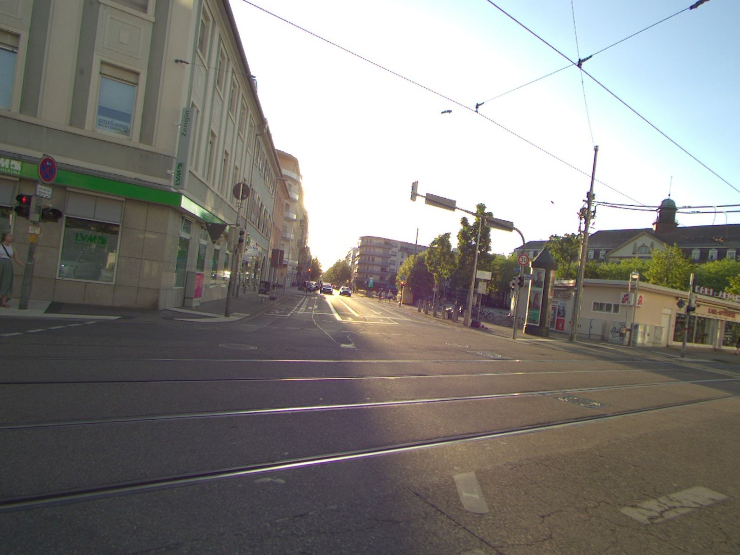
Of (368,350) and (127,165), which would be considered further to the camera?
(127,165)

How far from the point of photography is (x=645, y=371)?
1473 cm

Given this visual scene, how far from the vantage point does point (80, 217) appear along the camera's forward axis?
1350 cm

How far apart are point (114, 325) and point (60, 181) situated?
188 inches

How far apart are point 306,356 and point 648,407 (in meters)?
6.85

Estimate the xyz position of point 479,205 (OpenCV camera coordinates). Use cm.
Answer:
(791, -496, 3297)

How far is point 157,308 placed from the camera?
15085 mm

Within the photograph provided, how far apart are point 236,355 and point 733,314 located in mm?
43056

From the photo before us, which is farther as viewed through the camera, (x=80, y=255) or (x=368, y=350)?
(x=80, y=255)

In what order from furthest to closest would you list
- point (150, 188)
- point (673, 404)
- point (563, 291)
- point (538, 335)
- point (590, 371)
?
point (563, 291)
point (538, 335)
point (150, 188)
point (590, 371)
point (673, 404)

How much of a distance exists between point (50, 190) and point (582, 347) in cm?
2239

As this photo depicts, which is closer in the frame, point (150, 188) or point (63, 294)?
point (63, 294)

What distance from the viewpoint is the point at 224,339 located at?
11.3 meters

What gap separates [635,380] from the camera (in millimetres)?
12163

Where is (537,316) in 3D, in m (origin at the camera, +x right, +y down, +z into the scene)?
(10.29, 2.31, 27.69)

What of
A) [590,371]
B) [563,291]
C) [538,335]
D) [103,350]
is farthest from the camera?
[563,291]

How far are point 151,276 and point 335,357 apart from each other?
313 inches

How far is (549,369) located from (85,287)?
13698 millimetres

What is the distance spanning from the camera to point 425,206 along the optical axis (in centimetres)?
2122

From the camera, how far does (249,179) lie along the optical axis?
2977cm

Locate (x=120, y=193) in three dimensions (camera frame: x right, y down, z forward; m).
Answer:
(-7.38, -2.40, 14.05)

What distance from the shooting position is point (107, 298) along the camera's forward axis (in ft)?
47.1

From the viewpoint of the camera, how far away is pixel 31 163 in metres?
13.4
